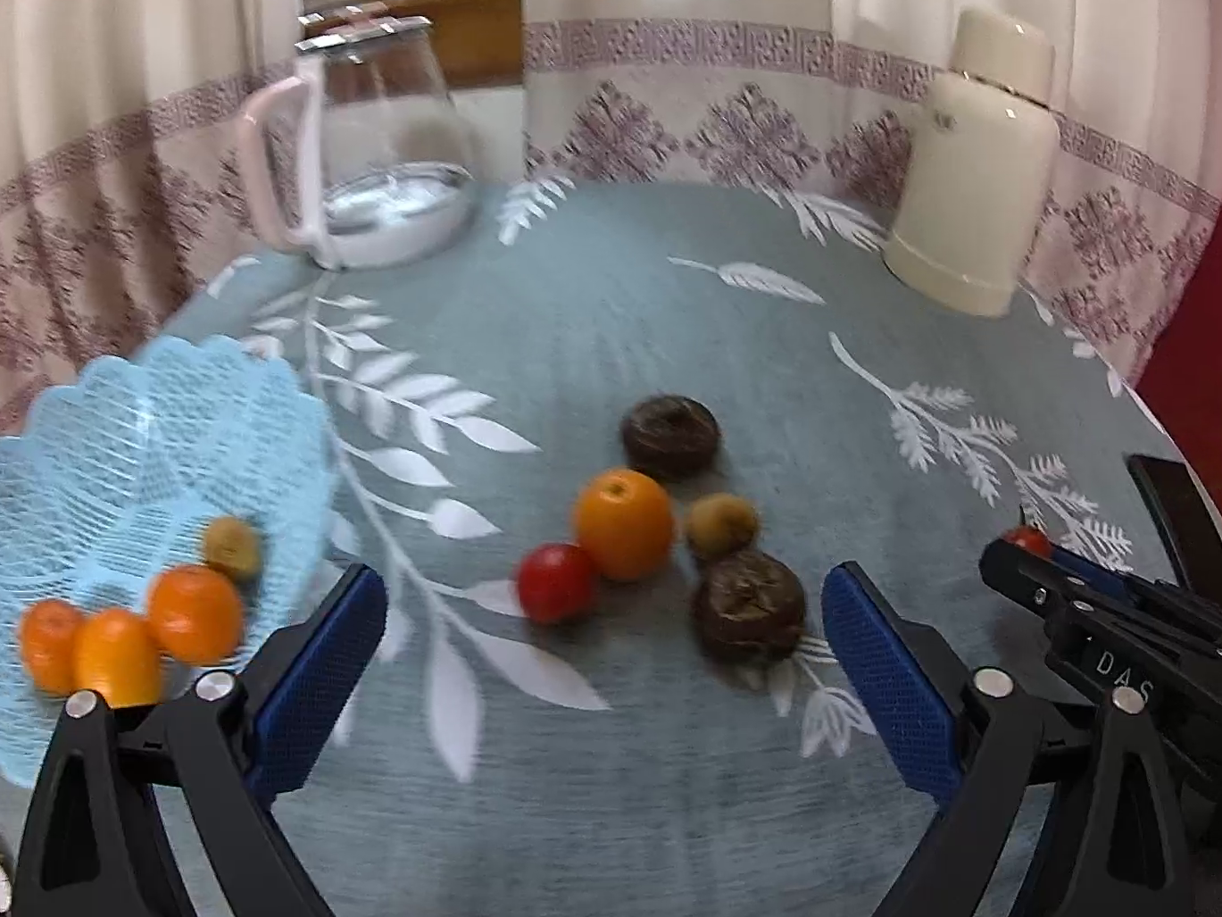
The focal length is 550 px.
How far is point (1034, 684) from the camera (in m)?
0.145
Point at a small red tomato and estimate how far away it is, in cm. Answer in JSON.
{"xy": [554, 582], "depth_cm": 17.1}
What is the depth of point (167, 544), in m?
0.185
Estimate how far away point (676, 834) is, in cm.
12.5
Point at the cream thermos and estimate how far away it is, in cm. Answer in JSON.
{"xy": [976, 162], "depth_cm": 29.8}
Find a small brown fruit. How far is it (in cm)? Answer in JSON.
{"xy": [231, 546], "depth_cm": 17.1}
